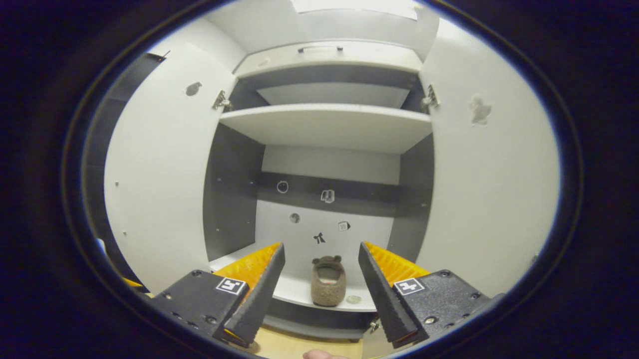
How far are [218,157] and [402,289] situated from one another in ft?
1.465

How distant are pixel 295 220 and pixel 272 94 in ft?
1.610

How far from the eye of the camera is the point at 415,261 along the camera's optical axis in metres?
0.226

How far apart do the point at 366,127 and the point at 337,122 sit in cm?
6.2

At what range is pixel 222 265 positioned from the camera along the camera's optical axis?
1.064 ft

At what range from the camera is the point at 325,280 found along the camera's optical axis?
30.2 cm

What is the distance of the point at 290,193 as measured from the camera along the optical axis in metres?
0.544

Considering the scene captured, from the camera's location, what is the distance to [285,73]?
0.308 m

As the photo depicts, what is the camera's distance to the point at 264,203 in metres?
0.564

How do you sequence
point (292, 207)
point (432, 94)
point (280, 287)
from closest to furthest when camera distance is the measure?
point (432, 94) → point (280, 287) → point (292, 207)

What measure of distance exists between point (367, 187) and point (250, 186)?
397 millimetres

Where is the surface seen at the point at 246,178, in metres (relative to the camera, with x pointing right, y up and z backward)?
(-0.249, 0.019, -0.494)

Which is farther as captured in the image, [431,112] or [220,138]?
[220,138]

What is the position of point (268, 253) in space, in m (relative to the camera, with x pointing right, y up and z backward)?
(-0.047, -0.070, -0.123)

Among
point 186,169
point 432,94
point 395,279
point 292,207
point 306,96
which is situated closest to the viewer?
point 395,279

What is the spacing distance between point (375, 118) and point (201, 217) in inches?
17.61

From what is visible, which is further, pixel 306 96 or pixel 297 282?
pixel 306 96

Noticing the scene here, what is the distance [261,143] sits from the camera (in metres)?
0.545

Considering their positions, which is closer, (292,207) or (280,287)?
(280,287)

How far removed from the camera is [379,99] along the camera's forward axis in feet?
1.270

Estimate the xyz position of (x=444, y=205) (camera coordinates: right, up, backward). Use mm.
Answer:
(185, -37, -186)

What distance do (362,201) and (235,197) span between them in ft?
1.309

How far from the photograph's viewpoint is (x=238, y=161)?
0.438 metres
